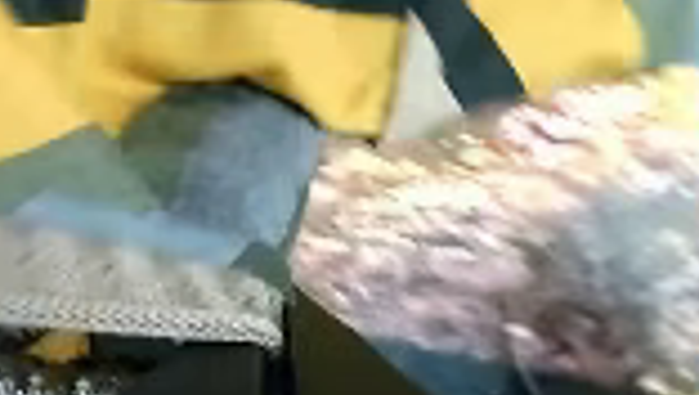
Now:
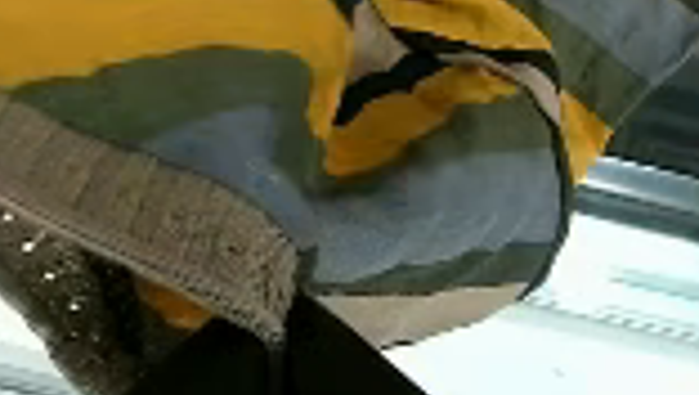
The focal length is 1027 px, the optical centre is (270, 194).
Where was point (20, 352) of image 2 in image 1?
out of view
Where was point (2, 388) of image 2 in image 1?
out of view
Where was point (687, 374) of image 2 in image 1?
out of view
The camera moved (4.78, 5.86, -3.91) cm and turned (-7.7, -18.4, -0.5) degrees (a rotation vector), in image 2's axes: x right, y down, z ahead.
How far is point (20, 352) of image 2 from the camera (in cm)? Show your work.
Match in image 1: out of view, so can't triangulate
Estimated depth ≈ 42.0 cm
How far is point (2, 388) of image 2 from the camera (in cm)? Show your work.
Match in image 1: out of view, so can't triangulate
Estimated depth ≈ 42.7 cm
